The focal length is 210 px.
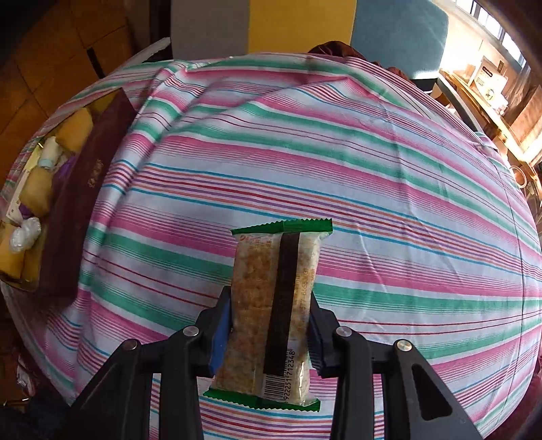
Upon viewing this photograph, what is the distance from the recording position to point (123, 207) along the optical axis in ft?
0.52

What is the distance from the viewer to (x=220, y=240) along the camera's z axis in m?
0.15

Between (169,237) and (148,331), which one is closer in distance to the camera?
(148,331)

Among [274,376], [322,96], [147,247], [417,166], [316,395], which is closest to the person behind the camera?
[274,376]

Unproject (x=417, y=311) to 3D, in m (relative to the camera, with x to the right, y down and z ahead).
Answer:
(0.128, 0.064, 0.135)

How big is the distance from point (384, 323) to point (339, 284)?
50 mm

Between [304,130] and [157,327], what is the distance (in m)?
0.23

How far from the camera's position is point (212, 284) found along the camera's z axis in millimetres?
142

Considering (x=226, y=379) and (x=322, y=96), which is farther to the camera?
(x=322, y=96)

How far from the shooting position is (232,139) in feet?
0.63

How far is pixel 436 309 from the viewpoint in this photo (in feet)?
0.44

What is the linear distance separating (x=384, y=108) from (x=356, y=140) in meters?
0.11

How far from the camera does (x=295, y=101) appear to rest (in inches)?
8.40

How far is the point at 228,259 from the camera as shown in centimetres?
15.0

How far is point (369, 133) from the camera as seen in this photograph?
205 mm

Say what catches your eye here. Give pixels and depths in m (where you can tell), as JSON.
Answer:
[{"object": "cluttered shelf", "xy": [491, 88]}, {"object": "green-edged snack bar packet", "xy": [274, 311], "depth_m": 0.097}, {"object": "box", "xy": [81, 203]}]

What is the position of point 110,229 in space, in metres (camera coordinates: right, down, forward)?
(-0.145, -0.007, 0.155)

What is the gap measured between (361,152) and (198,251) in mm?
188
